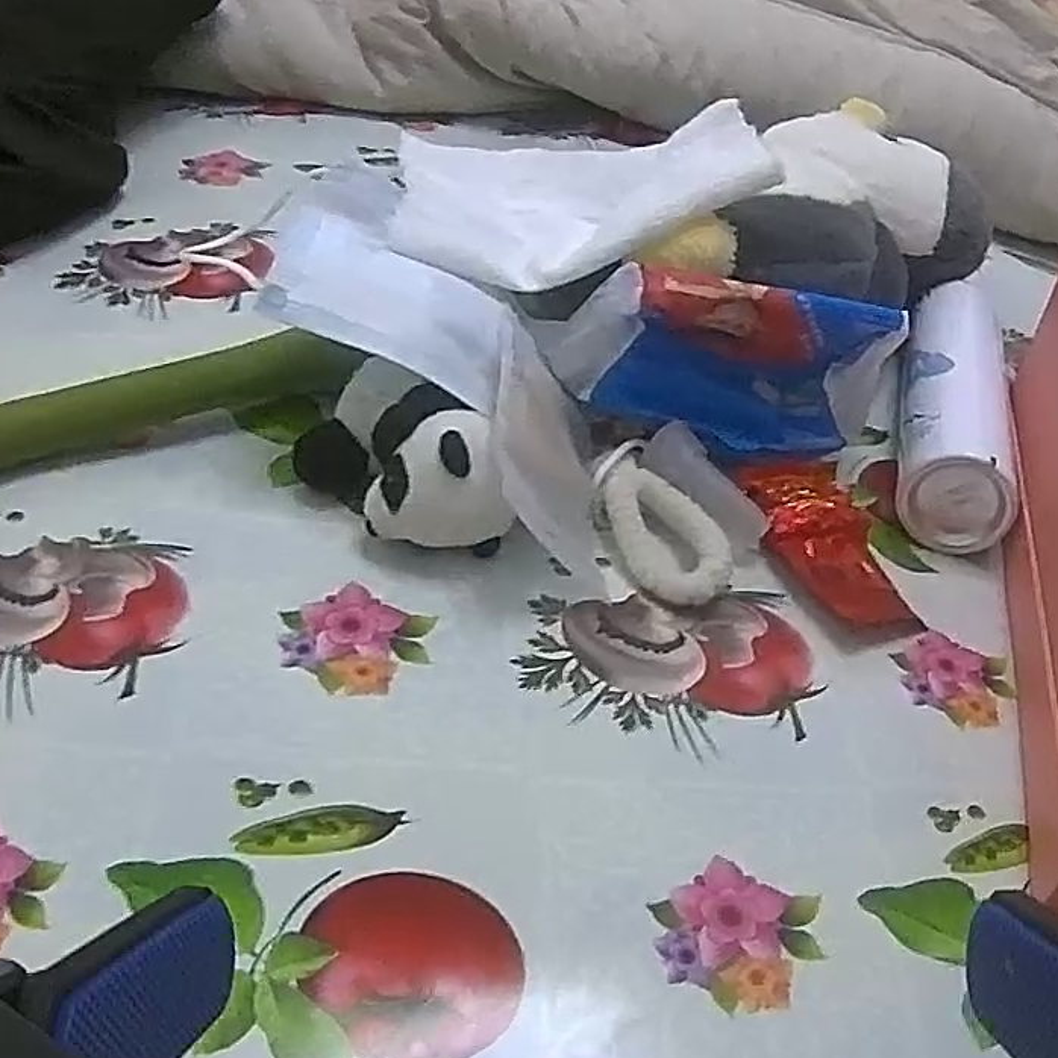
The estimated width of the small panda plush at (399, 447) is 6 centimeters.
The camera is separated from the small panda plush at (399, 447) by 44 centimeters.
